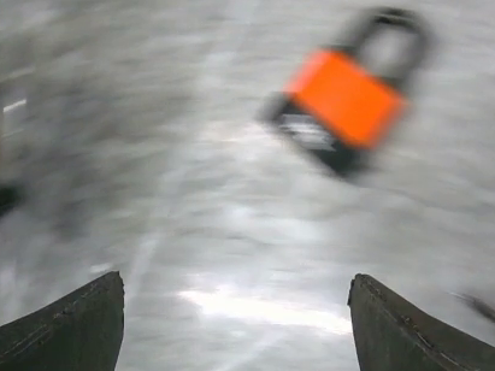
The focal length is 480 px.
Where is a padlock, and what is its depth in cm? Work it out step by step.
Position in the image: (336, 109)
Edge pixels: (303, 148), (417, 16)
Apparent size = √((417 - 303)² + (148 - 16)²) = 174 px
Actual size ≈ 7.6 cm
Distance = focal length · actual size / apparent size = 480 · 7.6 / 174 = 21.0 cm
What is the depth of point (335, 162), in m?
0.199
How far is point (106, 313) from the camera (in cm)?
13.0
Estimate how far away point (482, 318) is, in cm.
19.8
